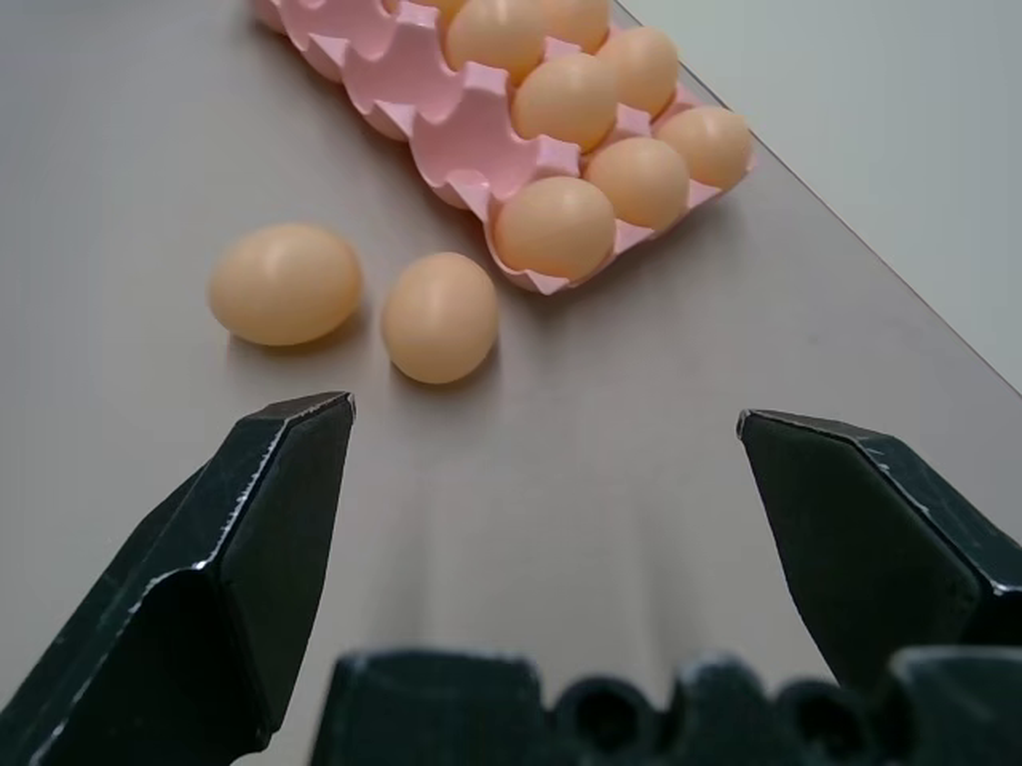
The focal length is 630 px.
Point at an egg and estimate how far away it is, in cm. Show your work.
Location: (285, 286)
Opposite edges: (208, 284), (361, 284)
Apparent span = 361 - 208 = 153 px
True span ≈ 4.8 cm
Distance = focal length × true span / apparent span = 630 × 4.8 / 153 = 19.8 cm
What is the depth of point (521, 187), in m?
0.254
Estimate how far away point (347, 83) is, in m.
0.264
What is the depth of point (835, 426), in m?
0.082
